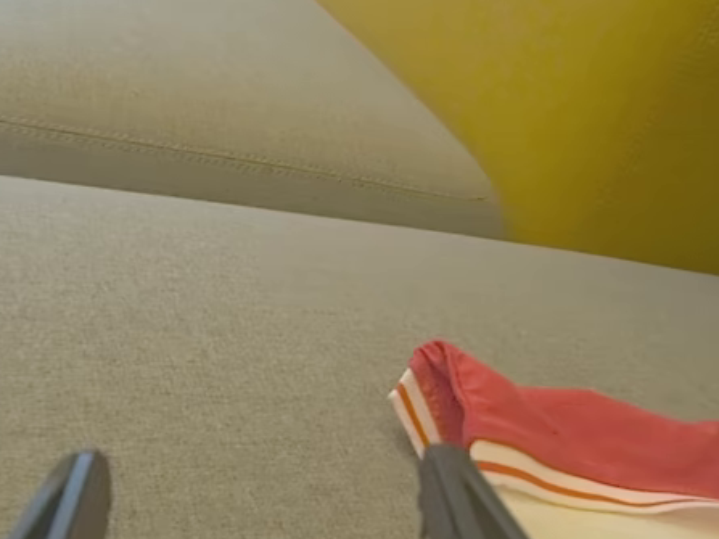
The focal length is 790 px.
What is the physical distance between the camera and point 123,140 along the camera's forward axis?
1.920 feet

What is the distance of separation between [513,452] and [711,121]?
1.789ft

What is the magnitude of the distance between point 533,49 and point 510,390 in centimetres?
61.3

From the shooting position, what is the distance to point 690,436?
32.6cm

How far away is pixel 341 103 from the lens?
756 millimetres

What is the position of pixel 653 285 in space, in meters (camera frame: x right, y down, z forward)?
(0.196, 0.013, 0.560)

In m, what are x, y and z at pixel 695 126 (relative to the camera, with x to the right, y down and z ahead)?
(0.283, -0.117, 0.732)

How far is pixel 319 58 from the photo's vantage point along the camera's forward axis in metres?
0.874

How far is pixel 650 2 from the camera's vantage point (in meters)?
0.729

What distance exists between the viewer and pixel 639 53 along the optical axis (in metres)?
0.730

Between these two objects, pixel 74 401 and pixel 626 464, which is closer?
pixel 74 401

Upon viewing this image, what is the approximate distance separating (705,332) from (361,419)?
29.4 centimetres

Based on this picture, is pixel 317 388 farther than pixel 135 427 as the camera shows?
Yes

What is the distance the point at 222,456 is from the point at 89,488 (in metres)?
0.168

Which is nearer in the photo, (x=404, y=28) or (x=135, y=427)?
(x=135, y=427)

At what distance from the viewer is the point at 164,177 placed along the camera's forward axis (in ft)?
1.982

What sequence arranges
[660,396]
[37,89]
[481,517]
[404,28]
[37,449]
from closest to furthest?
[481,517]
[37,449]
[660,396]
[37,89]
[404,28]

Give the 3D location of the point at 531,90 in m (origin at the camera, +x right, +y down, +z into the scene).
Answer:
(0.165, -0.170, 0.831)

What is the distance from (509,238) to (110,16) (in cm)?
43.1

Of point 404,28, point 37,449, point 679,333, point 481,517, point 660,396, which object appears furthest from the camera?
point 404,28

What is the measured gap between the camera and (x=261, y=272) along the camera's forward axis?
373 mm

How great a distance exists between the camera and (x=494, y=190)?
807 millimetres

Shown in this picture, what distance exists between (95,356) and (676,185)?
2.024 feet
